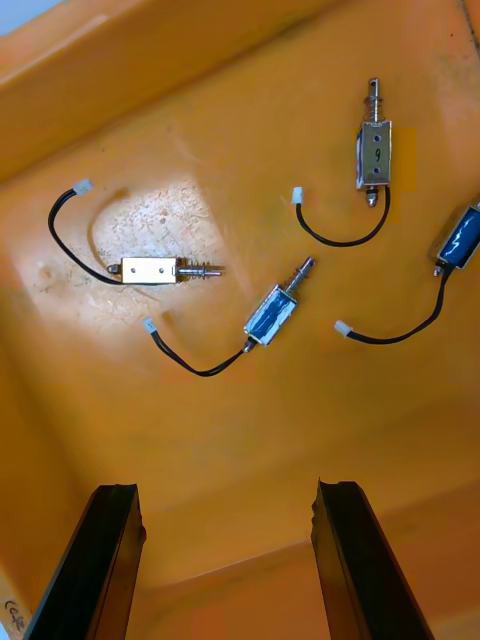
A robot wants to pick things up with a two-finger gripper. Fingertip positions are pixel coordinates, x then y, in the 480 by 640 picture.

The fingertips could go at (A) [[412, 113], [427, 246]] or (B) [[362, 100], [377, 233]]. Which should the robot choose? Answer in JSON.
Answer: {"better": "B", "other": "misses"}

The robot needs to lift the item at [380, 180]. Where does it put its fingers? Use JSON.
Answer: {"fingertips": [[334, 170], [405, 167]]}

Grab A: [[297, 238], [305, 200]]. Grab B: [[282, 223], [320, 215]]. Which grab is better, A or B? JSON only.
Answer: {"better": "B", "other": "finger_hits_object"}

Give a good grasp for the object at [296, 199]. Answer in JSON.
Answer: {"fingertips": [[273, 223], [326, 207]]}

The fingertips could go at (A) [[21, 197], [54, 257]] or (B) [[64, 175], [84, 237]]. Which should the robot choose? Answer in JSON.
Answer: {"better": "B", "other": "misses"}

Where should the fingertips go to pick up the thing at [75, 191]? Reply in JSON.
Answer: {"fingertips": [[61, 186], [87, 230]]}

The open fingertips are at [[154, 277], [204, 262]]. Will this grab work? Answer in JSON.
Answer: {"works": false, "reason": "too_narrow"}

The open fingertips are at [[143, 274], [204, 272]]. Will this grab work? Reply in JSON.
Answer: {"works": false, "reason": "too_narrow"}

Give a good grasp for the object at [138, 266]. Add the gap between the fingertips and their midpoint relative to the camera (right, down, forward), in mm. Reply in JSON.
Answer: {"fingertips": [[173, 238], [174, 302]], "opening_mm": 35, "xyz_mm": [-31, -22, 217]}

